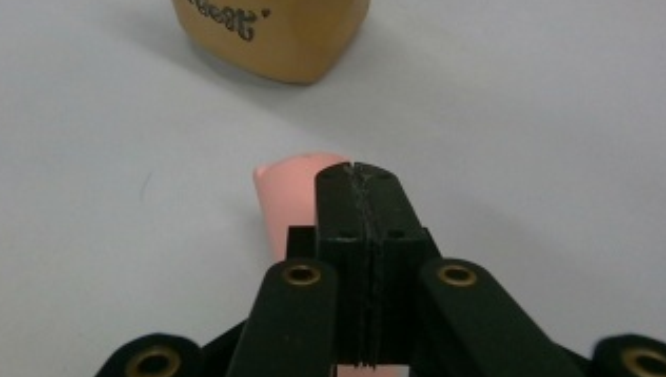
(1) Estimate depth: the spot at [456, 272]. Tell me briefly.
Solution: Estimated at 0.073 m.
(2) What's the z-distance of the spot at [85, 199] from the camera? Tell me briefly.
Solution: Somewhere near 0.161 m.
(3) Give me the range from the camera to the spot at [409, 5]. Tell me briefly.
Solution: It's roughly 0.220 m from the lens.
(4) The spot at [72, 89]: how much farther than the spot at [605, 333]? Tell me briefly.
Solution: Estimated 0.040 m.
